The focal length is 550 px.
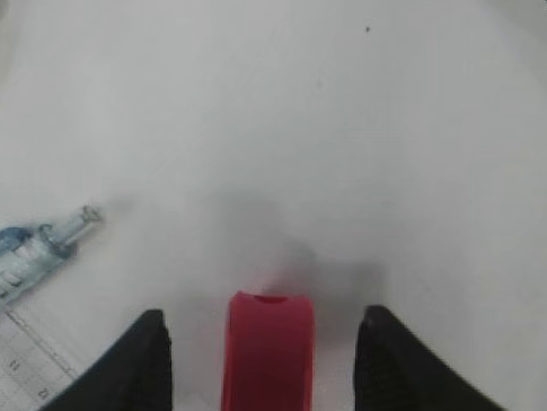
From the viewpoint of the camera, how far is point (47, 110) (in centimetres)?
14.3

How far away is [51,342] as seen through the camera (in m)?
0.143

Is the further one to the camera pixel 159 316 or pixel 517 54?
pixel 517 54

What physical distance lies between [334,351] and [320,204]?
0.130 ft

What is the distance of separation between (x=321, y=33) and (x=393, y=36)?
0.060ft

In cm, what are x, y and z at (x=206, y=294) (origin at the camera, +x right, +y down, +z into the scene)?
(-1.8, 2.4, 14.7)

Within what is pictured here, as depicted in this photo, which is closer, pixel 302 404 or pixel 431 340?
pixel 302 404

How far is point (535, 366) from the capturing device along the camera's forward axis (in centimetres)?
15.0

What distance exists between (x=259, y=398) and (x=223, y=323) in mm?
35

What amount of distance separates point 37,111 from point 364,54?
0.086m

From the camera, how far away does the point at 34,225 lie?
0.144m

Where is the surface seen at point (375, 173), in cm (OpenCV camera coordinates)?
(2.7, -0.8, 14.6)

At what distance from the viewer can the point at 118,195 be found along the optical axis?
0.145m

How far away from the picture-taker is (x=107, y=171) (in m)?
0.144

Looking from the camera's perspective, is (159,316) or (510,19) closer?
(159,316)

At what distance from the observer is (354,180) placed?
146mm

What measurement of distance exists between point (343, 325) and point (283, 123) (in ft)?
0.184

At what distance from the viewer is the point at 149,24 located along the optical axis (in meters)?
0.142

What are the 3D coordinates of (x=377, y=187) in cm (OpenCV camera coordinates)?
(2.7, -0.5, 14.6)

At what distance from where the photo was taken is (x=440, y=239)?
14.7 centimetres
